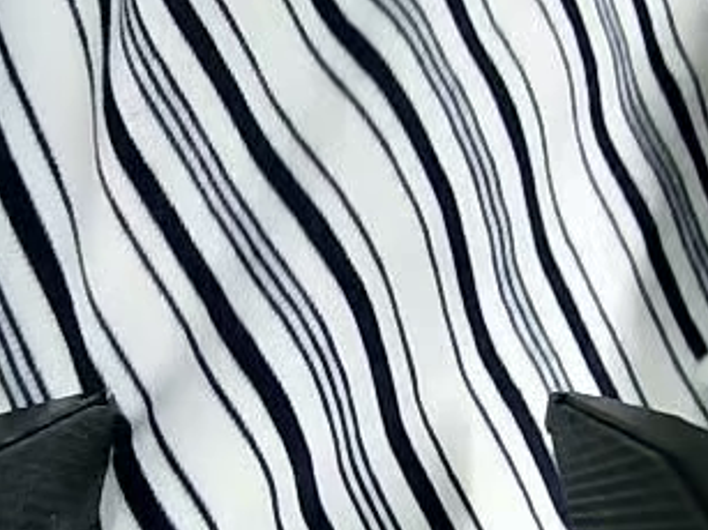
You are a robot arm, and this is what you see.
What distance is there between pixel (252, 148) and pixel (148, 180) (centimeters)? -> Approximately 1.8 cm.
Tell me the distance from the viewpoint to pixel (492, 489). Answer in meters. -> 0.119 m.
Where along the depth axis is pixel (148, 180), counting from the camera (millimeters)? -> Its depth is about 108 mm.
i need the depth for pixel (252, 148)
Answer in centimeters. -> I'd say 11.6 cm.
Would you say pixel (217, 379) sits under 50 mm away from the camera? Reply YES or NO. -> NO.
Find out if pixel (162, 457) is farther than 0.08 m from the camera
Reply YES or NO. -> YES.
